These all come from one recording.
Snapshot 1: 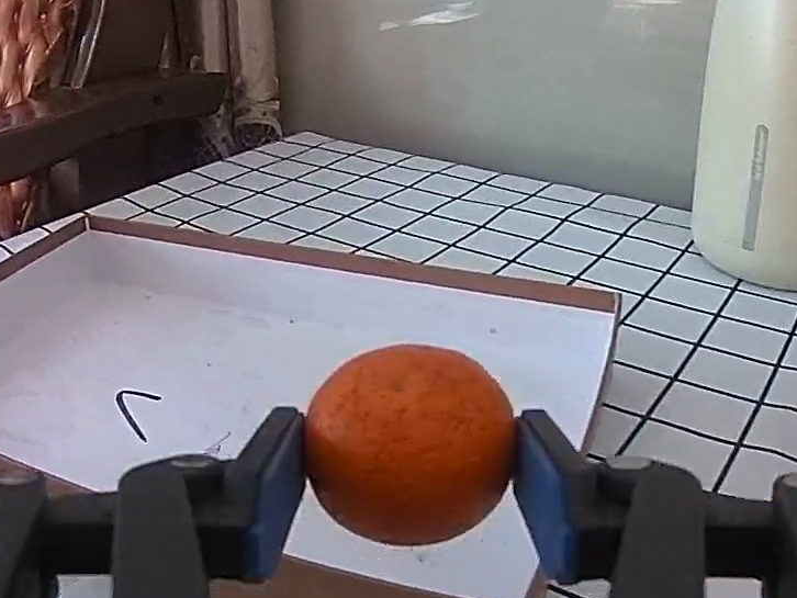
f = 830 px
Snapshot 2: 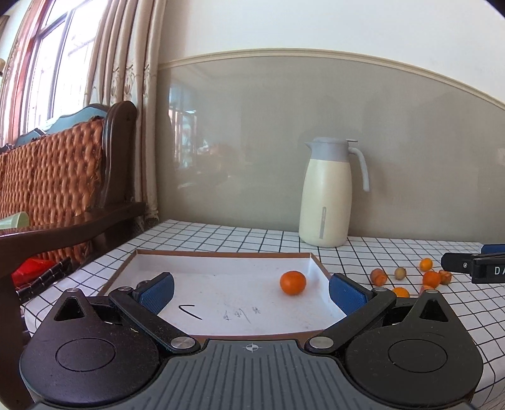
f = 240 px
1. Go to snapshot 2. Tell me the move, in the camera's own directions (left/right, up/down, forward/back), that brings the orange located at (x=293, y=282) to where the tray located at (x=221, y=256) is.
11.9 cm to the left, 3.2 cm up, 6.0 cm forward
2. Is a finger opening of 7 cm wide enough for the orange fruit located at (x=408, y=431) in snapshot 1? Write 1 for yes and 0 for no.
1
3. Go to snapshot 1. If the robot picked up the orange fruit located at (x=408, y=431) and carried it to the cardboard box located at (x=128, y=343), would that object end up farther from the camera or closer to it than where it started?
Farther
